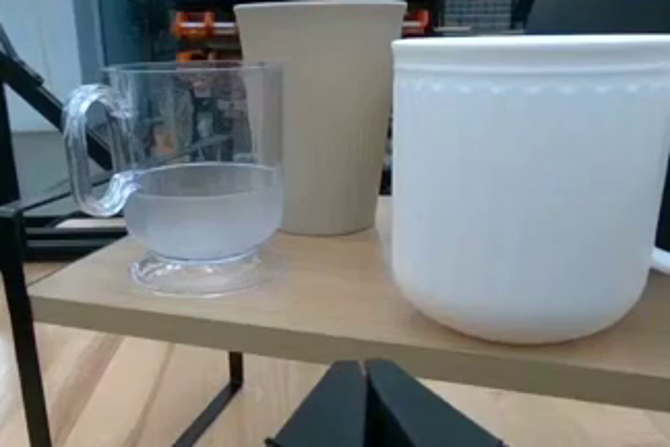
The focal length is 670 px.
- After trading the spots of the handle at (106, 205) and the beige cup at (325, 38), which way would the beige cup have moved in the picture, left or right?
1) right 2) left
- 2)
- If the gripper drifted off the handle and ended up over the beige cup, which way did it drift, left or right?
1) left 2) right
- 2)
